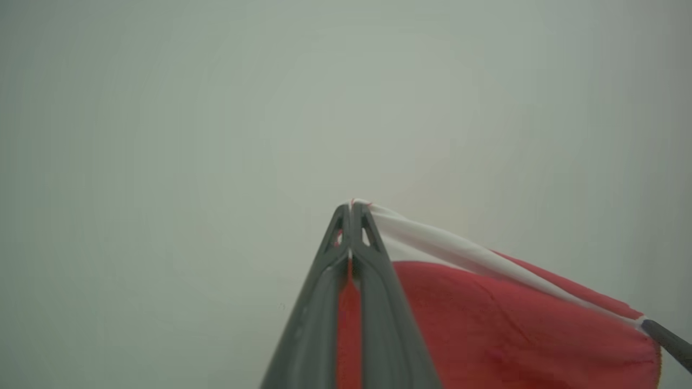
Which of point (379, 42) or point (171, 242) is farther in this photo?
point (379, 42)

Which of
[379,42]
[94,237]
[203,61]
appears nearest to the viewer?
[94,237]

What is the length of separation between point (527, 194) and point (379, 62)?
14.61 inches

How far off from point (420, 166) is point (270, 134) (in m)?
0.25

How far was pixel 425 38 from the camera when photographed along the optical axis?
1.475 feet

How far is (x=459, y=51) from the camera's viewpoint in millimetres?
461

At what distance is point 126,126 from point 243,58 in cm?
17.8

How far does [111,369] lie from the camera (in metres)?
0.28

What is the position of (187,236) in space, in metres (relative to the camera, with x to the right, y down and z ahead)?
(-0.189, 0.035, 0.307)

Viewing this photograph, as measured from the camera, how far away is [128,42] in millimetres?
329

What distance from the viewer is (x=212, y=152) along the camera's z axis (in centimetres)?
33.5

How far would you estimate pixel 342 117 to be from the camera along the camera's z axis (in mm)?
414

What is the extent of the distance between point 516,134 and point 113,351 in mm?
692

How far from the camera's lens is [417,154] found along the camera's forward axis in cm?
45.2

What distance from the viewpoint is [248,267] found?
1.070ft

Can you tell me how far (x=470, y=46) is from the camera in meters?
0.46

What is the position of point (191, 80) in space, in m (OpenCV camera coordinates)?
(-0.207, -0.169, 0.341)

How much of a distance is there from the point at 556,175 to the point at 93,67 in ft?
2.56

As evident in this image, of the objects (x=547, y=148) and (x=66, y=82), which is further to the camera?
(x=547, y=148)

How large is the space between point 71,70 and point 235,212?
10.92 inches

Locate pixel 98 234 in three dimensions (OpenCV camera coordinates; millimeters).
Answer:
(-279, 31, 282)

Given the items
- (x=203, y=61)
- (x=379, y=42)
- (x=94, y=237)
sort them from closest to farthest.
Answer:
(x=94, y=237)
(x=203, y=61)
(x=379, y=42)

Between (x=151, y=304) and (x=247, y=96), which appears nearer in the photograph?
(x=151, y=304)
